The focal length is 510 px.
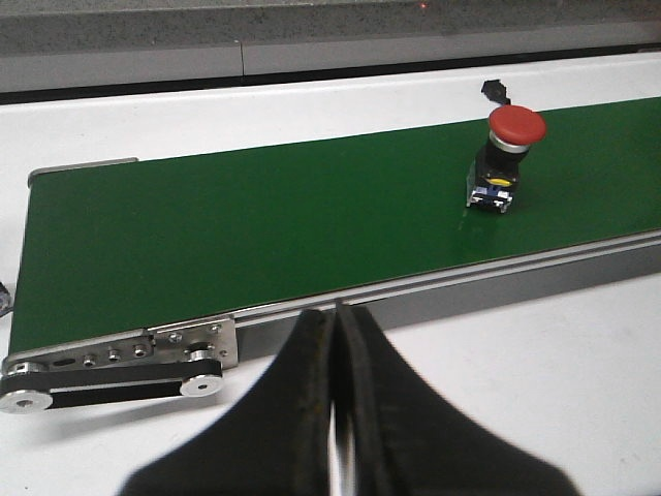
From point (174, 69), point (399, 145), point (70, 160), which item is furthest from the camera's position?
point (174, 69)

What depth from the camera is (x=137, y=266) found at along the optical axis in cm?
33.5

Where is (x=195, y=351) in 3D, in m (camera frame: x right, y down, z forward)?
(-0.087, 0.081, 0.324)

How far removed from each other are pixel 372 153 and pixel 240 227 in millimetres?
132

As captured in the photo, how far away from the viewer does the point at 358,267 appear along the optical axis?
34.6 centimetres

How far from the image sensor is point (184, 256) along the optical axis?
1.123 feet

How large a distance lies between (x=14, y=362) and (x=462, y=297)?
0.969ft

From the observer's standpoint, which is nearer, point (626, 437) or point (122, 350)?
point (122, 350)

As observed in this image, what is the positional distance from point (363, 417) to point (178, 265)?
11.13 inches

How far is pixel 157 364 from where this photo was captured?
30.9cm

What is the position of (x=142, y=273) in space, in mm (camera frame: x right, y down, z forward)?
(-123, 31, 332)

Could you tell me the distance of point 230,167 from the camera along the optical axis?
399 millimetres

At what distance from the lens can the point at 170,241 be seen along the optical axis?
35.0 centimetres

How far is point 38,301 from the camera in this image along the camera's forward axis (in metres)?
0.313

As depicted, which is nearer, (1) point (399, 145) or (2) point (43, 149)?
(1) point (399, 145)

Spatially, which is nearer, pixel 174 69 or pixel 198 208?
pixel 198 208

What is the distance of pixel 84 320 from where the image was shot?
1.008 ft

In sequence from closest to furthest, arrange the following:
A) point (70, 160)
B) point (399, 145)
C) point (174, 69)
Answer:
point (399, 145), point (70, 160), point (174, 69)

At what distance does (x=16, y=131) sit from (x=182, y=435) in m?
0.357

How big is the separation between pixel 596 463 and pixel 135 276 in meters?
0.327

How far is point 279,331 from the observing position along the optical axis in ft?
1.153

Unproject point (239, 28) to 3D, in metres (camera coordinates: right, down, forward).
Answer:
(-0.095, -0.202, 0.524)

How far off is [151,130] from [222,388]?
0.289 meters
